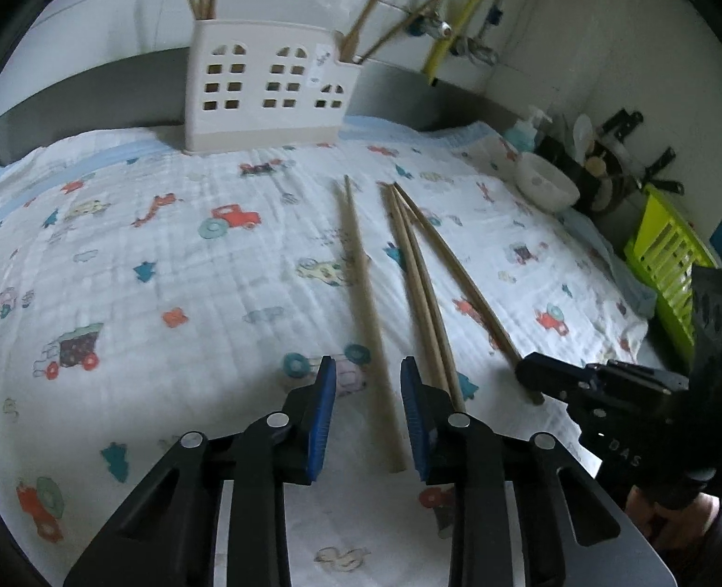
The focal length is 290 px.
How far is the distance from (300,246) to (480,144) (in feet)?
1.44

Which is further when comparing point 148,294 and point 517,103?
point 517,103

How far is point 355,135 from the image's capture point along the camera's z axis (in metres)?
0.36

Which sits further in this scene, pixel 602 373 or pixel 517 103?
pixel 517 103

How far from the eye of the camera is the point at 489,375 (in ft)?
0.53

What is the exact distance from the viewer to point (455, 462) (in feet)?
0.20

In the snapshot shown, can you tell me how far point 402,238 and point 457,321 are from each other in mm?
77

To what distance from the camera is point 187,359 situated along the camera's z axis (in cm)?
11.8

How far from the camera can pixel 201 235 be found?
0.17 m

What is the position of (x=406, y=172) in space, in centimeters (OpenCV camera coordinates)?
(5.2, -14.1, 31.3)

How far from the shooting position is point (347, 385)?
13.4 cm

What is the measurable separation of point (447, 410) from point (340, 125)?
0.34 m

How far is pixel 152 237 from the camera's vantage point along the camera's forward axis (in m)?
0.15

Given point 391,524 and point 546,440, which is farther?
point 391,524

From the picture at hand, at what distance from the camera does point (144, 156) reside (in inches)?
8.42

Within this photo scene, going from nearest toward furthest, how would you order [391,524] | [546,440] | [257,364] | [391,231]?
[546,440], [391,524], [257,364], [391,231]

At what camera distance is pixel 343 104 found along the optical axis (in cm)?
28.9

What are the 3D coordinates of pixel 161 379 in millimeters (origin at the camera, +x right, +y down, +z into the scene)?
(-93, 40, 107)

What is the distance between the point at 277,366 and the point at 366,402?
4.6 cm

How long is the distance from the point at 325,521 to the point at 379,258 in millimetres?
161

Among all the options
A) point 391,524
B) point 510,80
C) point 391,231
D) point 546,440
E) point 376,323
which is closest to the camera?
point 546,440

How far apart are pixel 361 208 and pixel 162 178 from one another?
0.18m

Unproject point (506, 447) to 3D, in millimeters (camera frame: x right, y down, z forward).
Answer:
(41, 43, 65)
